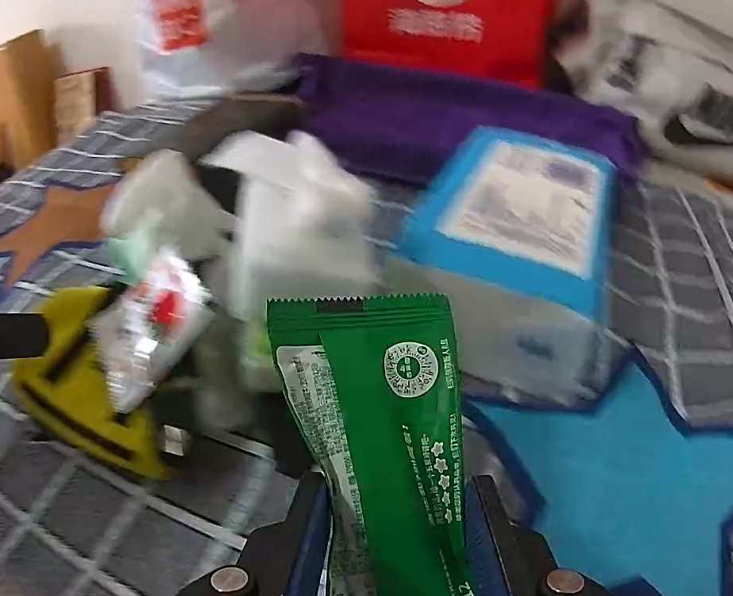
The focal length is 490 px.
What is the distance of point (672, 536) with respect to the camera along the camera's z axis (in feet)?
0.471

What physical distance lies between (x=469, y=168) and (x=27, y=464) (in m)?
0.269

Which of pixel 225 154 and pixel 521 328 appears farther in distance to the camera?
pixel 225 154

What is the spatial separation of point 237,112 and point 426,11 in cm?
26.7

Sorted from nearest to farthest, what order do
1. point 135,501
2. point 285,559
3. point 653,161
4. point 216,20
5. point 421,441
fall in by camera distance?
point 285,559
point 421,441
point 135,501
point 653,161
point 216,20

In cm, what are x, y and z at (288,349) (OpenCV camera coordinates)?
(-1.9, 1.2, 12.0)

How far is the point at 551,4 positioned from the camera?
1.405 ft

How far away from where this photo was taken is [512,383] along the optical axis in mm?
209

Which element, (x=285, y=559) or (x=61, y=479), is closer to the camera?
(x=285, y=559)

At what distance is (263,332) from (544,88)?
0.444 m

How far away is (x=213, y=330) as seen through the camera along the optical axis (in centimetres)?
19.5

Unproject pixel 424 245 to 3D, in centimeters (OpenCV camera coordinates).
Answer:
(2.4, -2.2, 20.0)

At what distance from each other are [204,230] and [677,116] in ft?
1.442

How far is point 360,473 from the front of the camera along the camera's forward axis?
10.5 cm

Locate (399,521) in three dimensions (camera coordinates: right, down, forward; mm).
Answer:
(7, 49, 100)

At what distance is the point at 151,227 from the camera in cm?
22.7

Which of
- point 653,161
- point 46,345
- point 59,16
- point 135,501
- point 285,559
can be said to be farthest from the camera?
point 59,16

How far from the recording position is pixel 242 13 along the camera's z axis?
1.501 ft

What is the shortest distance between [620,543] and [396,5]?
1.733 feet

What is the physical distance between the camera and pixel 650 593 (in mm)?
128

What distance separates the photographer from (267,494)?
17.5cm

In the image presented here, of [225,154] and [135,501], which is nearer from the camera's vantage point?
[135,501]

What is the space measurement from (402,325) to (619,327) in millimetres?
169
